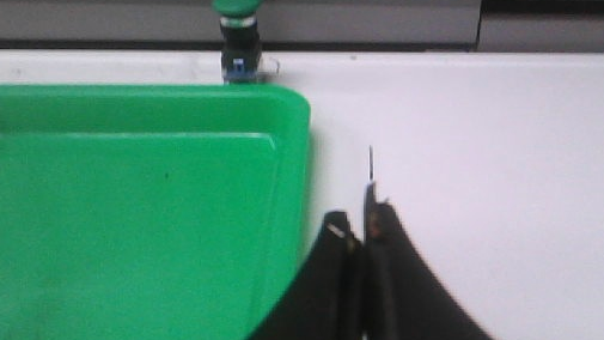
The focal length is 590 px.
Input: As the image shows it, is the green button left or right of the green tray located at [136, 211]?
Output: right
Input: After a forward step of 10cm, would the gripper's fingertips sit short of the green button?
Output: yes
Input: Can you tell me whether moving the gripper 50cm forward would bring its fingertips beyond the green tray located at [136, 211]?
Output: yes
